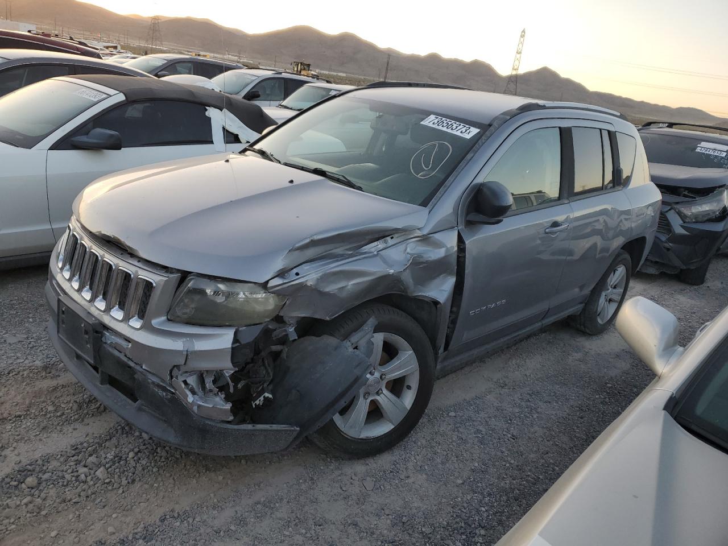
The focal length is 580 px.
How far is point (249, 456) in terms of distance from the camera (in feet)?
9.80

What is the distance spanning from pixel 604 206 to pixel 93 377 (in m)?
3.60

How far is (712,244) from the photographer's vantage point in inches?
274

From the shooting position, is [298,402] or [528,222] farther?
[528,222]

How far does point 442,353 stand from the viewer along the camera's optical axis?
3.37 m

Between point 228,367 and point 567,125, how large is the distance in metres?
2.93

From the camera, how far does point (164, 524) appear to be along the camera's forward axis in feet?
8.24

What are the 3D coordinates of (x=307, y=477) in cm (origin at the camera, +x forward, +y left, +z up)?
(292, 28, -103)

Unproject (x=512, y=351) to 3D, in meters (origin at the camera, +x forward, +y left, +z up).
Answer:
(4.73, -1.22, -0.64)

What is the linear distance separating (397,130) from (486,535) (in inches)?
92.9

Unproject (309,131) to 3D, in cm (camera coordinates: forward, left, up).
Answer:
(398, 38, 98)

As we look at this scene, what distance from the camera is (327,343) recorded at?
2.60 meters

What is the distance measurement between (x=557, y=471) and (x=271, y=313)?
6.47 ft

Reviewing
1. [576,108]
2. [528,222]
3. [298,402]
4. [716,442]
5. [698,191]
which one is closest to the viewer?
[716,442]

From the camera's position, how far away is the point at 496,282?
344cm

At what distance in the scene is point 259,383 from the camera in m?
2.52

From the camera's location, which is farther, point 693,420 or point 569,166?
point 569,166

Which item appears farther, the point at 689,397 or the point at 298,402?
the point at 298,402

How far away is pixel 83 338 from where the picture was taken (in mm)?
2592

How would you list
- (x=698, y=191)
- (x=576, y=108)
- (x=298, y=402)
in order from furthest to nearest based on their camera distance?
(x=698, y=191) > (x=576, y=108) > (x=298, y=402)

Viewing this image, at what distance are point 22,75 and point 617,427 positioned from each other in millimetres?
7488

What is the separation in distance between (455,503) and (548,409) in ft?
4.40

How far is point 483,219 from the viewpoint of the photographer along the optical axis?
3139 millimetres
